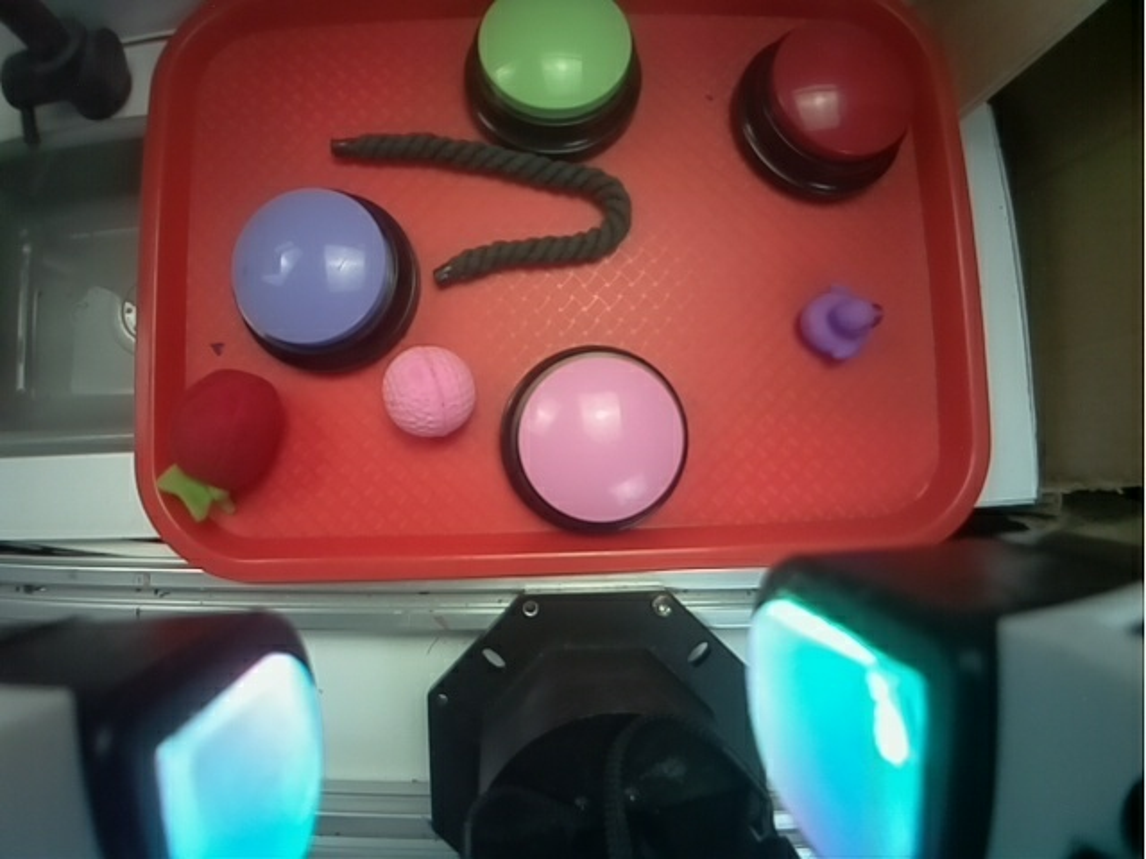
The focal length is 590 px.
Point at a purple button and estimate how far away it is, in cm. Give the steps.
Position in the image: (312, 267)
Opposite edges: (233, 269), (394, 269)
Size in pixels = 394 − 233 = 161 px
Actual size ≈ 7.4 cm
Distance = focal length × actual size ÷ size in pixels = 590 × 7.4 ÷ 161 = 27.1 cm
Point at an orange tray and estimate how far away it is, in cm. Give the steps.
Position in the image: (813, 457)
Opposite edges: (140, 290), (978, 290)
Size in pixels = 978 − 140 = 838 px
Actual size ≈ 41.1 cm
Distance = focal length × actual size ÷ size in pixels = 590 × 41.1 ÷ 838 = 28.9 cm
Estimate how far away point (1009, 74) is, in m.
0.25
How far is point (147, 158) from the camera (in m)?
0.28
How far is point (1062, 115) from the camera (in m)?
0.28
